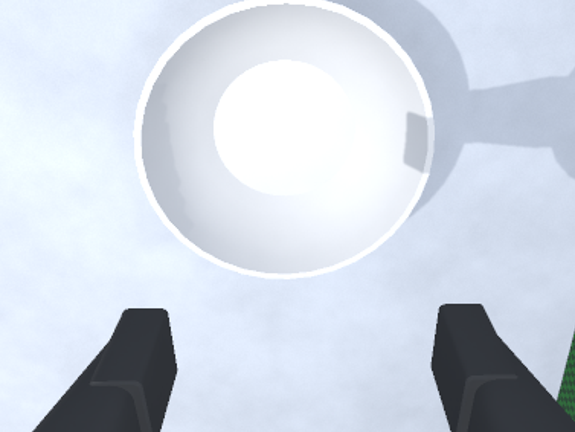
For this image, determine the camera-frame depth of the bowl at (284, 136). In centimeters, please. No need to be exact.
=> About 24 centimeters.
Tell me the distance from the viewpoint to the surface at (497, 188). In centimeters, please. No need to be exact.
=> Around 27 centimeters.
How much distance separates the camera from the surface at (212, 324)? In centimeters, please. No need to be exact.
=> Looks like 30 centimeters.
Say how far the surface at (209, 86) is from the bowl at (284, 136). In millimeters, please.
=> About 44 millimeters, straight-line.
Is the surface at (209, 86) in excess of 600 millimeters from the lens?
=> no
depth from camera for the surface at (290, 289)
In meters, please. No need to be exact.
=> It's about 0.29 meters away.
